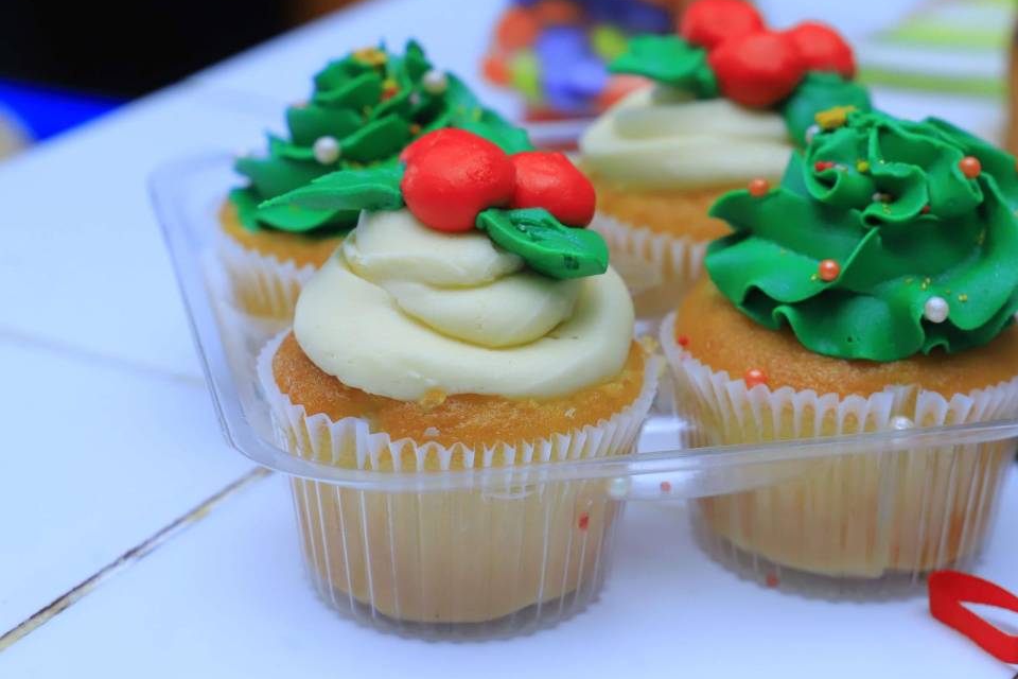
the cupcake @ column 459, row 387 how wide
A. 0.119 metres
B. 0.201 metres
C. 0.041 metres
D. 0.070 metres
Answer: D.
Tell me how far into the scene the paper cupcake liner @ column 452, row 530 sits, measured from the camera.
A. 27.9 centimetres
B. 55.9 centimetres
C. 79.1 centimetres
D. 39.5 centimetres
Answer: D.
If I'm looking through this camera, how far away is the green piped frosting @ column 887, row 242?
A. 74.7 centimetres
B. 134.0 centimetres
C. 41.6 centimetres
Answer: C.
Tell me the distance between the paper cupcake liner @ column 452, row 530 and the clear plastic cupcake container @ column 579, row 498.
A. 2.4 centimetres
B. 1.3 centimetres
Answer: A.
